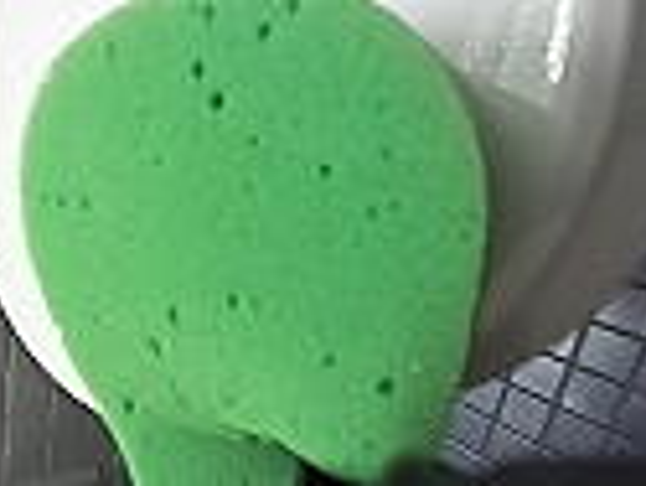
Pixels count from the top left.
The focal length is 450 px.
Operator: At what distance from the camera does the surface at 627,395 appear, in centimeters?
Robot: Approx. 47.8 cm
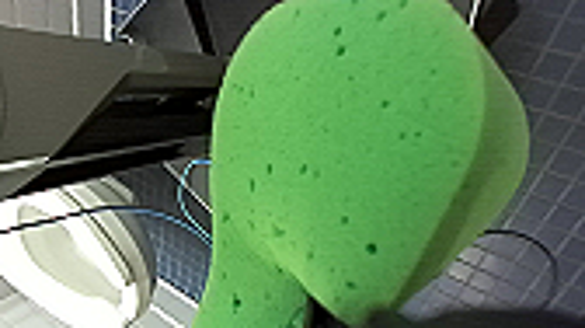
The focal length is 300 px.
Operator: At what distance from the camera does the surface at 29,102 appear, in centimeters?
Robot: Approx. 16.6 cm
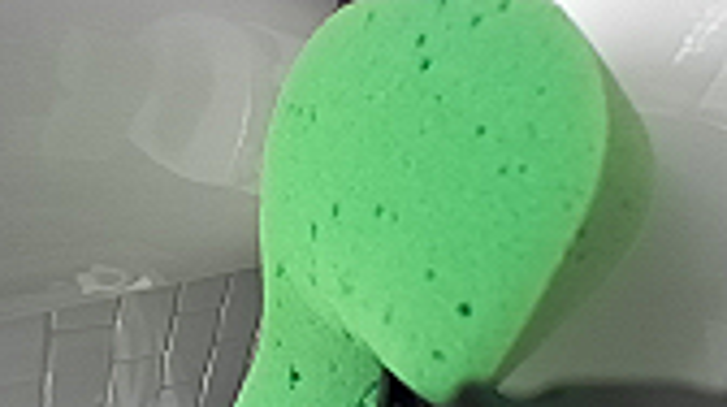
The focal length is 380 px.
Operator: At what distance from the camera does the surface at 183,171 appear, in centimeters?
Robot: Approx. 30.3 cm
